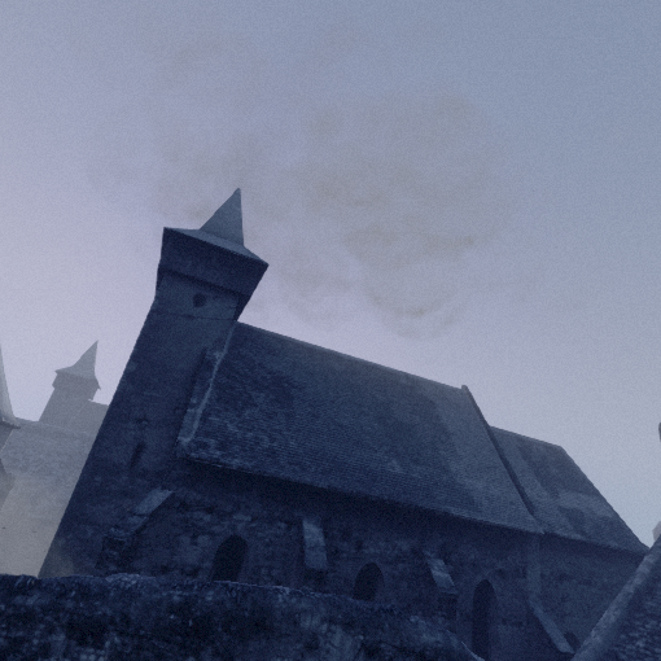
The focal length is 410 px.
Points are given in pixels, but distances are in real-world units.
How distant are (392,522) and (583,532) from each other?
8.84 metres

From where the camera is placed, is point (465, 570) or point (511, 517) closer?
point (465, 570)

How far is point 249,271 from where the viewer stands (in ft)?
57.9

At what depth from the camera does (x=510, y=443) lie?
20884mm

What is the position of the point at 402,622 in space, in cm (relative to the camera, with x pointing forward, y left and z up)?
(877, -145, -592)

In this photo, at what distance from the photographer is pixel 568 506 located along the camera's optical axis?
18259 mm

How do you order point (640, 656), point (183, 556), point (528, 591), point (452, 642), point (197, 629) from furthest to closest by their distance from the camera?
point (528, 591), point (640, 656), point (183, 556), point (452, 642), point (197, 629)

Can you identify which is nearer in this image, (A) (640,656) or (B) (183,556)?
(B) (183,556)

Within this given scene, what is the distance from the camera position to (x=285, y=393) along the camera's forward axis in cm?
1605

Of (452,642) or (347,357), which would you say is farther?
(347,357)

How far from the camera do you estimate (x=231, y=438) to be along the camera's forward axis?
43.4 ft

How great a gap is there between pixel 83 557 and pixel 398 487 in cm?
987

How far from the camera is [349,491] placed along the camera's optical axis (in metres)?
13.2

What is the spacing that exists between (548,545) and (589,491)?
5.33 m

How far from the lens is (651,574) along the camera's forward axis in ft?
47.7

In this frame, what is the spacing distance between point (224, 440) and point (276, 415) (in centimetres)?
231

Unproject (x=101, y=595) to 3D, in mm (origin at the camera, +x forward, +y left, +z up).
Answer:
(7569, 4037, -4660)

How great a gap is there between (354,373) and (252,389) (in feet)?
17.7

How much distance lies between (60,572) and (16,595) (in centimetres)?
624

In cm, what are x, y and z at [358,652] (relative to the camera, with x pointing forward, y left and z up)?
(835, -53, -618)

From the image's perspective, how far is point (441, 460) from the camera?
54.7 feet

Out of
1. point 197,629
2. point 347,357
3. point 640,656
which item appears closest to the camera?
point 197,629

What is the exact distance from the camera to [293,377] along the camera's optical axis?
17021 millimetres
